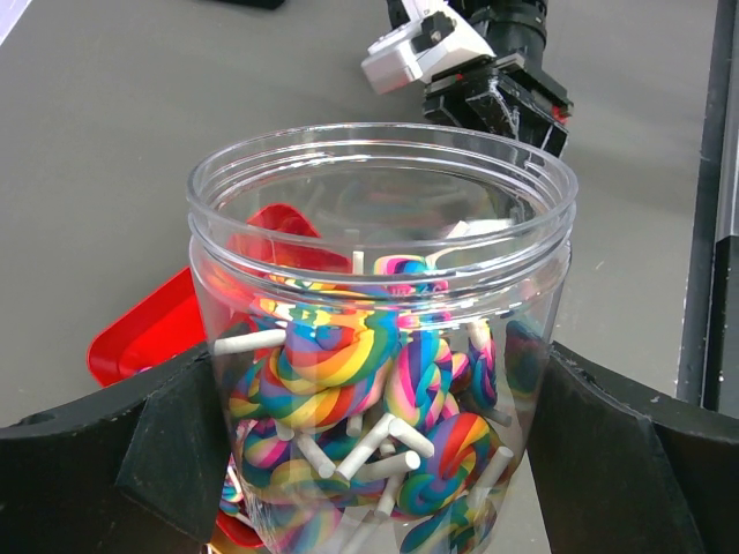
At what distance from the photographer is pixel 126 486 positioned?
76mm

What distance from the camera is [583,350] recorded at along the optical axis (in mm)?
412

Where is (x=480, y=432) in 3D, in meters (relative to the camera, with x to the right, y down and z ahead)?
(0.021, 0.031, 0.090)

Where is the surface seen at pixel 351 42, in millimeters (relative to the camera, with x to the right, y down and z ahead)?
(-25, -248, 471)

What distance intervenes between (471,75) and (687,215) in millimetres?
314

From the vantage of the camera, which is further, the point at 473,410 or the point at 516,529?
the point at 516,529

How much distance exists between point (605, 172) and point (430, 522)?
1.522ft

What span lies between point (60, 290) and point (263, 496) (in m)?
0.36

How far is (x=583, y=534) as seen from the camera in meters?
0.09

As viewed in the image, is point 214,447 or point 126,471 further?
point 214,447

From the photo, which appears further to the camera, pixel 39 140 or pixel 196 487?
pixel 39 140

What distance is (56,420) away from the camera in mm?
73

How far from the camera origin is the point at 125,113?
16.54 inches

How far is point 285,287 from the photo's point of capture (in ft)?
0.25

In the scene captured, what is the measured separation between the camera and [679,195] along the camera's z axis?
46.9 centimetres

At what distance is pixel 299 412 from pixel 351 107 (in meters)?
0.41

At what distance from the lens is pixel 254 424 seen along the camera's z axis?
0.09 m
